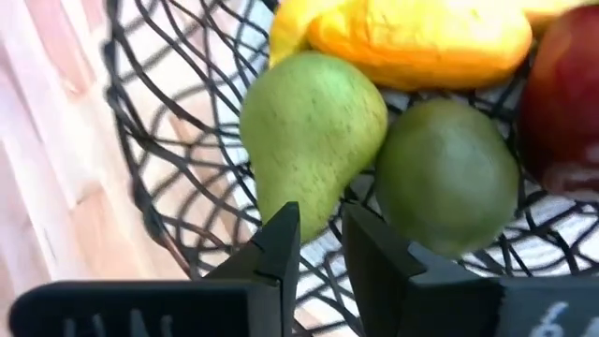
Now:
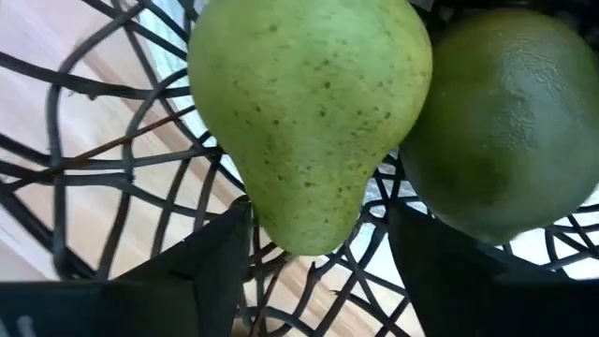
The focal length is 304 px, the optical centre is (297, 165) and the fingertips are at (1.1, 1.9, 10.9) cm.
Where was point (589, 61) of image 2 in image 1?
[491, 128]
